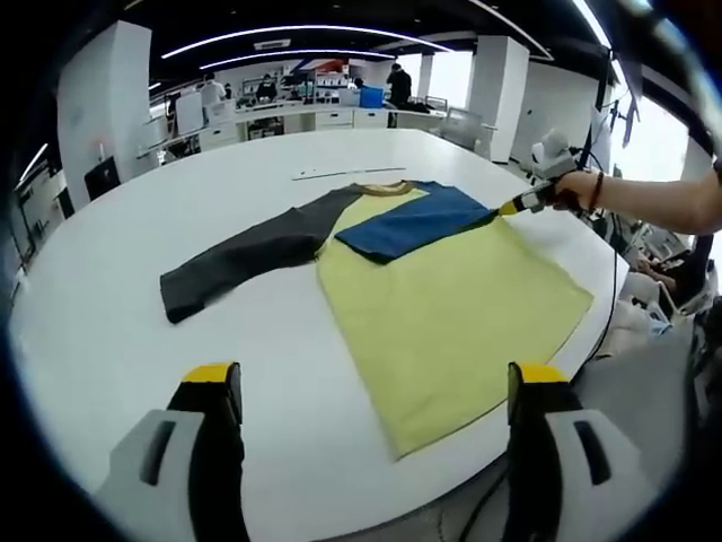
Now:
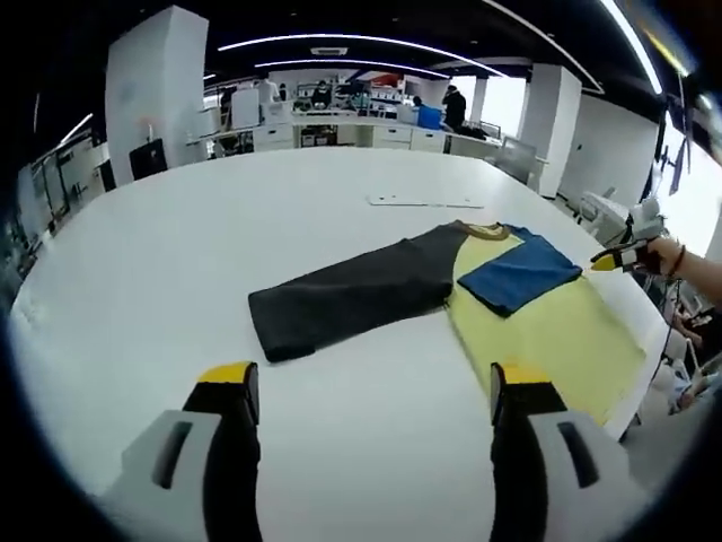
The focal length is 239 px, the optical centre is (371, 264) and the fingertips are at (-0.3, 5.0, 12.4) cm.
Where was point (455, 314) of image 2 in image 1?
[322, 266]
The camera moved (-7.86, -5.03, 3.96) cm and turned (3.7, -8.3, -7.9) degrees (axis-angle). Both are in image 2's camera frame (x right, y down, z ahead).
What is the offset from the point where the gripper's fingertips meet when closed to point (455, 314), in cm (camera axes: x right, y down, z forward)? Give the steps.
Same point in image 1: (322, 266)
Lens distortion: too large to triangulate
Depth: about 26.9 cm
Right of the camera: about 10.0 cm
Down from the camera: about 5.9 cm
Offset = (right, down, depth) - fingertips = (10.0, 5.9, 26.9) - (-0.3, 5.0, 12.4) = (10.3, 0.9, 14.5) cm
Would closing now pinch that exact spot? no
